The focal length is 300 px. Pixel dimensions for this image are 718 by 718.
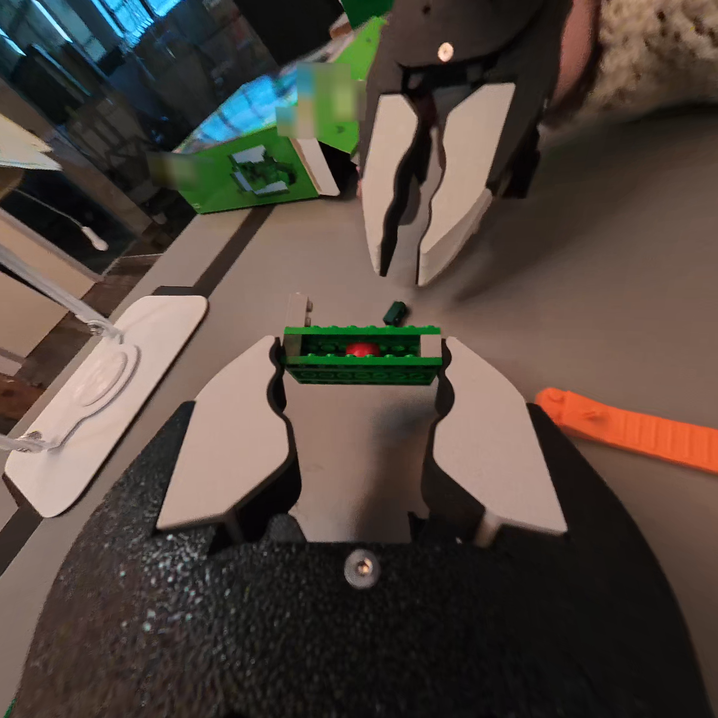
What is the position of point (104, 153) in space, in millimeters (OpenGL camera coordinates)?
(-2370, 1914, -2801)

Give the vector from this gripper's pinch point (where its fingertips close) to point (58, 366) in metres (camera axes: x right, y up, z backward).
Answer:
(-2.259, -0.064, -2.120)

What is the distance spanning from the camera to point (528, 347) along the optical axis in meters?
0.157

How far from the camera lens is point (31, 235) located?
8.466ft

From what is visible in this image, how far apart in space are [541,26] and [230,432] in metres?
0.194

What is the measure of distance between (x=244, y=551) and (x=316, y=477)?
12.1 cm

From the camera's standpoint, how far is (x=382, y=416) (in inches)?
6.71

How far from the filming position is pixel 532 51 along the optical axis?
0.412 ft

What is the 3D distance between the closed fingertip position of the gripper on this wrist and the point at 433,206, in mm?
80

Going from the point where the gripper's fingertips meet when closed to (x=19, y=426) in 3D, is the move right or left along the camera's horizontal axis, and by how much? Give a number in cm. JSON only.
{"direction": "left", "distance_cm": 39.1}

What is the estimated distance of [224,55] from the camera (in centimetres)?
286.7

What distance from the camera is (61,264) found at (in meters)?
2.775

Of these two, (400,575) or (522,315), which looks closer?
(400,575)

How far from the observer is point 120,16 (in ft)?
10.741

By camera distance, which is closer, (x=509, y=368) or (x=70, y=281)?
(x=509, y=368)

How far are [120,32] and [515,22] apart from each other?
17.386 ft

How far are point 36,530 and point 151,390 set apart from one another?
131mm

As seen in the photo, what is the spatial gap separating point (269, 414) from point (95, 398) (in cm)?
30.6

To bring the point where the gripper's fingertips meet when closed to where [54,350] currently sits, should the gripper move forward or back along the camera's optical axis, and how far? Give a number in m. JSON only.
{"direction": "forward", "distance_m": 2.328}

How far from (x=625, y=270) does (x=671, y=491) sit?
10.9cm

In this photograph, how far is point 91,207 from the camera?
9.605ft

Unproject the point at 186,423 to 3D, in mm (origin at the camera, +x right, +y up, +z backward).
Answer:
(-47, -17, -81)

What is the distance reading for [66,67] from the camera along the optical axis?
3167 mm

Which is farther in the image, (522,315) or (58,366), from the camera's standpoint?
(58,366)

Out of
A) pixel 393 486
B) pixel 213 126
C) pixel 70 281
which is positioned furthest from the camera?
pixel 70 281

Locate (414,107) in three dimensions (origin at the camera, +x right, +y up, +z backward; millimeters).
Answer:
(28, 129, -155)

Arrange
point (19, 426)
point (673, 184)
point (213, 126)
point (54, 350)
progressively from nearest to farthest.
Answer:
1. point (673, 184)
2. point (19, 426)
3. point (213, 126)
4. point (54, 350)
